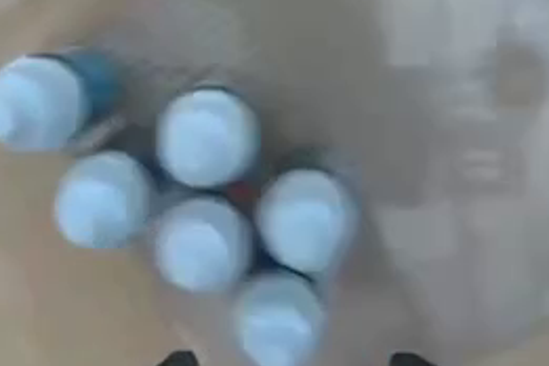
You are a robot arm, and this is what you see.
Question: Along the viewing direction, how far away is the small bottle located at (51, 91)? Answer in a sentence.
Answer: Its depth is about 12.6 centimeters.

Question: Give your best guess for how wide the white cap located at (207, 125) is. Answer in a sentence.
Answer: That'd be about 1.9 centimeters.

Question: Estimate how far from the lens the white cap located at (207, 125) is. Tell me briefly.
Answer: Around 12.4 centimeters.

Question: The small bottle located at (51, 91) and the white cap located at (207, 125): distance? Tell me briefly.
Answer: approx 3.0 centimeters

